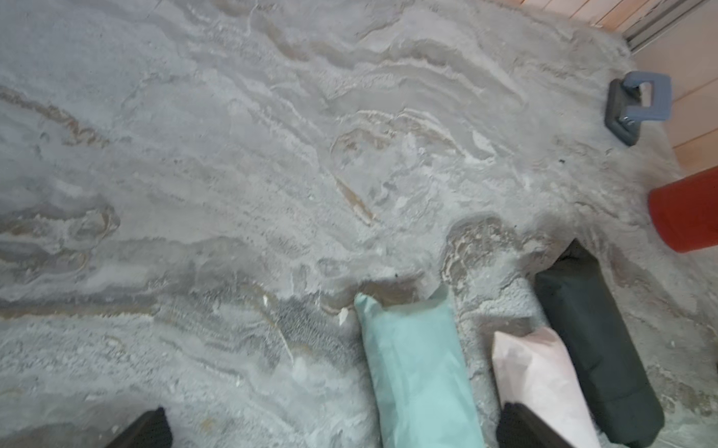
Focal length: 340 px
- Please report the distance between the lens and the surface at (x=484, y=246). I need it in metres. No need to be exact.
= 0.36
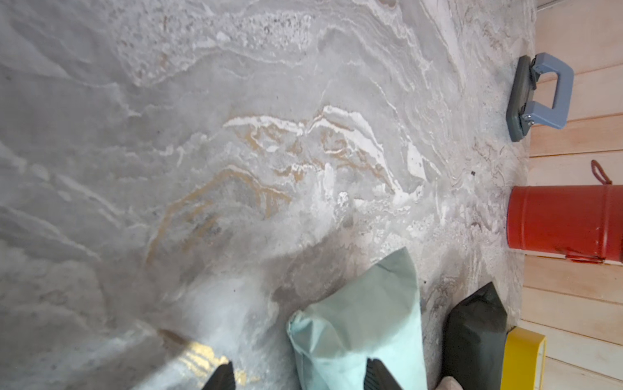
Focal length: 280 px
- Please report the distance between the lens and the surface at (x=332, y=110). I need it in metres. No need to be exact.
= 0.15
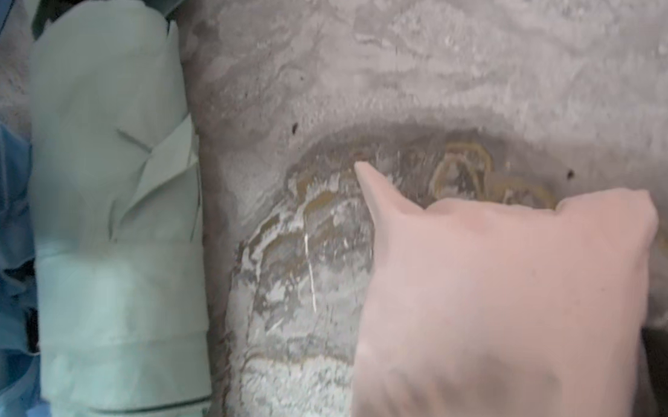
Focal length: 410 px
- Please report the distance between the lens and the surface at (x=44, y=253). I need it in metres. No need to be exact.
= 0.15
